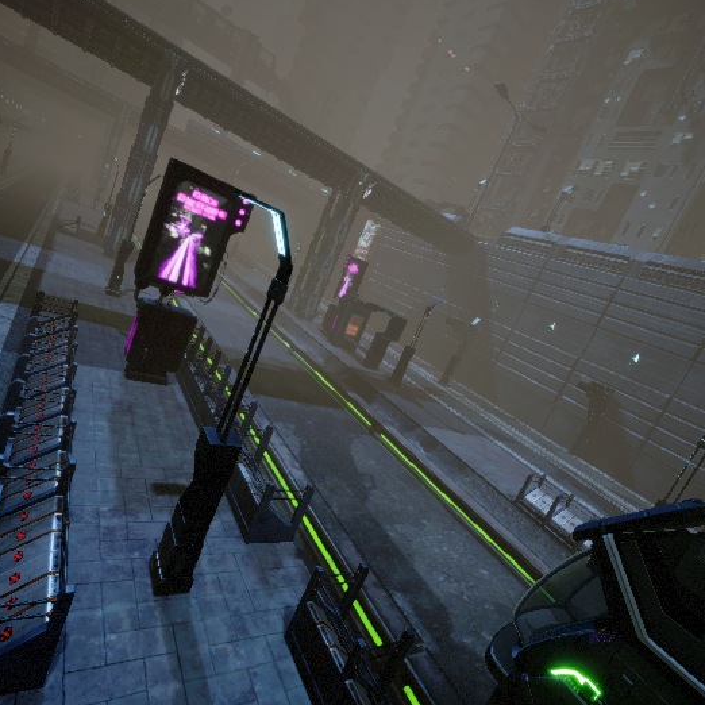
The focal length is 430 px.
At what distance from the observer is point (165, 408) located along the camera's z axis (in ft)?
38.1

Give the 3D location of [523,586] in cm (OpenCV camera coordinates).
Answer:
(505, 691, 1254)

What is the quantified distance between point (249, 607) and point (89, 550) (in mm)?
2546

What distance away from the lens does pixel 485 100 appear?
2761 inches

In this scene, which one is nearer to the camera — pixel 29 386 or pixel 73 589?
pixel 73 589

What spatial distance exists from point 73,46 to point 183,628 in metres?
87.3

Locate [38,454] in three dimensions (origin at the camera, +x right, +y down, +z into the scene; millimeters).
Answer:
(-5094, 1658, 7074)

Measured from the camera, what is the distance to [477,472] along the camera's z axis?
56.1ft

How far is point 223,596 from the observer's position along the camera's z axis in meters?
6.68

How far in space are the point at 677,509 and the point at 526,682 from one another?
2.63m

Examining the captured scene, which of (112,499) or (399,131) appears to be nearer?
(112,499)

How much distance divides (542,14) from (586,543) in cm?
8452

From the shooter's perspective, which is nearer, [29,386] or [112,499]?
[112,499]

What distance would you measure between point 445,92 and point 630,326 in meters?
59.7

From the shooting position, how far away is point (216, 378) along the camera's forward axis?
17.6 metres

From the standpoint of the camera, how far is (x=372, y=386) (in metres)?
23.4

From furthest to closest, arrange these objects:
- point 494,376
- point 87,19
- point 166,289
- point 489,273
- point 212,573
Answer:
point 489,273
point 494,376
point 87,19
point 166,289
point 212,573

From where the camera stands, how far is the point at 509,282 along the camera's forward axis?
3541cm

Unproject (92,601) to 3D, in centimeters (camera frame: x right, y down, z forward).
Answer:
(-347, 333, 577)

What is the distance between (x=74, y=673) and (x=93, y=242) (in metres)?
30.1

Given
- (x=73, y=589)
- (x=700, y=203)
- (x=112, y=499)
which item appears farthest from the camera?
(x=700, y=203)

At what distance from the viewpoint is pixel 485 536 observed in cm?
1409

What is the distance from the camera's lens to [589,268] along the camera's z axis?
3085 cm
